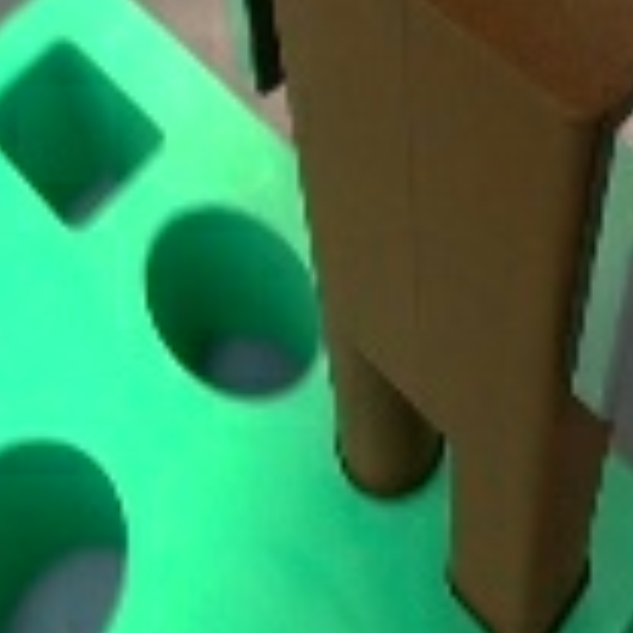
### Estimate how far from the lens the point at (550, 45) is. Answer in cm.
10.9 centimeters

### The point at (167, 3) and the point at (520, 599): which one is nearer to the camera?
the point at (520, 599)

### As seen in the photo, which lies farther from the camera: the point at (581, 325) or the point at (185, 155)?
the point at (185, 155)

### which is deeper the point at (532, 459) or the point at (617, 331)
the point at (532, 459)

### How much is the distance from the point at (185, 155) to the point at (167, 3) (cm)?
12.0 centimeters

